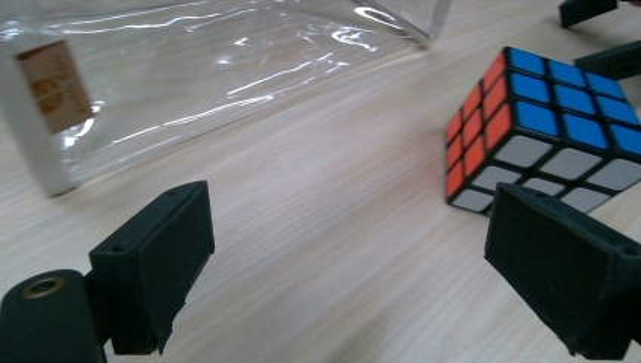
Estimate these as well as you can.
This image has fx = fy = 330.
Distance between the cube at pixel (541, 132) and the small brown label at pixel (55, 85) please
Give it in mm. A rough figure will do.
Going straight from the cube at pixel (541, 132) to the small brown label at pixel (55, 85) covers 177 mm.
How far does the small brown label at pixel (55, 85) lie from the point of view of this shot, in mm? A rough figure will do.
The small brown label at pixel (55, 85) appears at a camera distance of 114 mm.
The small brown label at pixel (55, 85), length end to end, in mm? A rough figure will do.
From one end to the other, the small brown label at pixel (55, 85) is roughly 30 mm.
